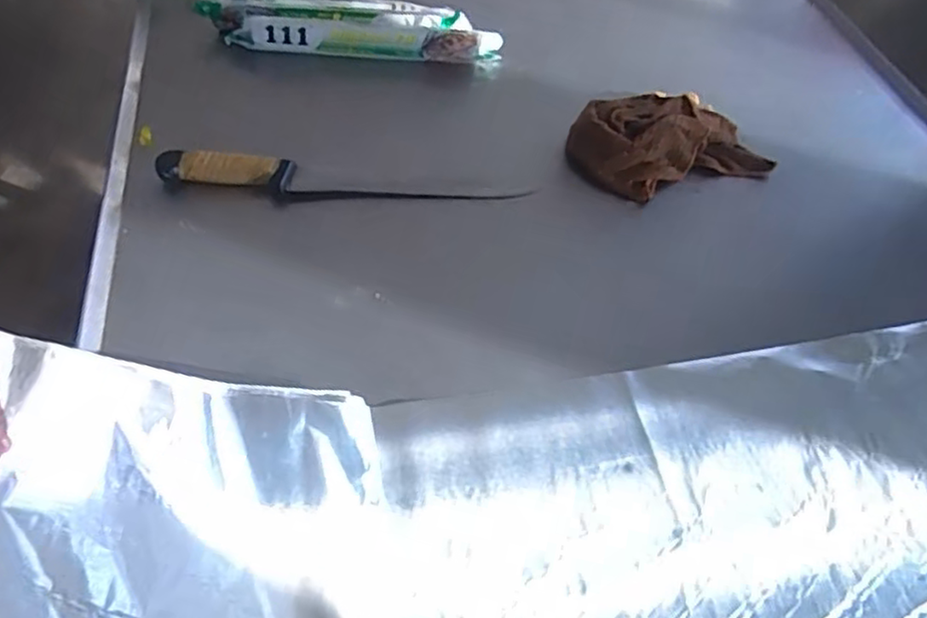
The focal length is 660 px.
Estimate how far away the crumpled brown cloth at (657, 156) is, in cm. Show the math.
Opposite edges: (564, 148), (774, 167)
True size ≈ 26.4 cm
Apparent size = √((774 − 564)² + (167 − 148)²) = 211 px
Distance = focal length × true size / apparent size = 660 × 26.4 / 211 = 82.6 cm
